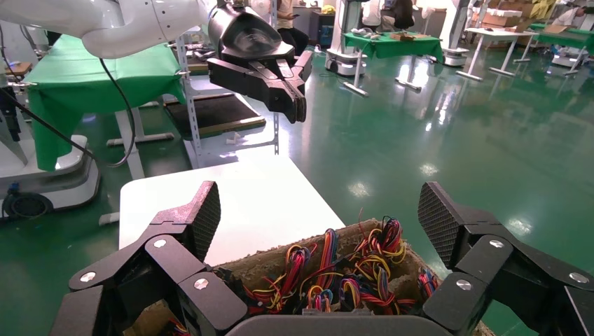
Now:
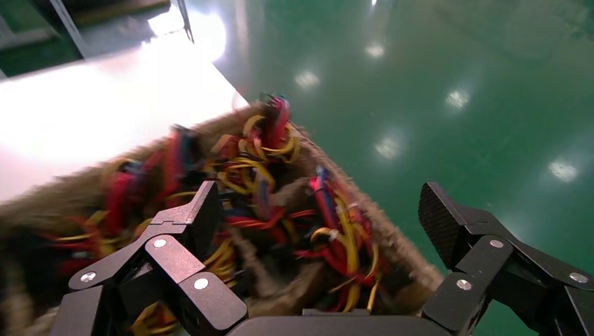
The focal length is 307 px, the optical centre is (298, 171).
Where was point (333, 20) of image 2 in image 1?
[393, 143]
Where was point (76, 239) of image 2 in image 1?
[263, 291]
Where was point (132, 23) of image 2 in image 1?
[236, 137]
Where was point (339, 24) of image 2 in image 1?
[399, 147]
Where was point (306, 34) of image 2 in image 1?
[369, 153]
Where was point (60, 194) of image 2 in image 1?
[262, 261]
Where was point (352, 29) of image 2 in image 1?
[411, 152]
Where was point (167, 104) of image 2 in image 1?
[274, 205]
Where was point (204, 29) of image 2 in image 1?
[283, 142]
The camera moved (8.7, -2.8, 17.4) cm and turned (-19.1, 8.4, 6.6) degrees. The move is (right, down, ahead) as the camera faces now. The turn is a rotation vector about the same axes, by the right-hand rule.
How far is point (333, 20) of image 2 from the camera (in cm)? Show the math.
Match in image 1: (393, 143)
Lens distortion: small
Corrected for the turn = (393, 143) rotated by (19.1, -8.4, -6.6) degrees = (342, 26)
Shift in x = 342 − 333 = 9 px, too small to triangulate
Depth ≈ 213.8 cm
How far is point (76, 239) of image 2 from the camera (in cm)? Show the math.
Match in image 1: (263, 291)
Lens distortion: small
Corrected for the turn = (263, 291) rotated by (19.1, -8.4, -6.6) degrees = (228, 190)
Shift in x = 228 − 76 = 152 px
Pixels from centre = 228 − 298 = -70 px
Depth = (focal length × move right − pixels from centre × move ahead) / shift = (307 × 8.7 − (-70) × 17.4) / 152 = (2670.9 − (-1218)) / 152 = 3888.9 / 152 = 25.6 cm
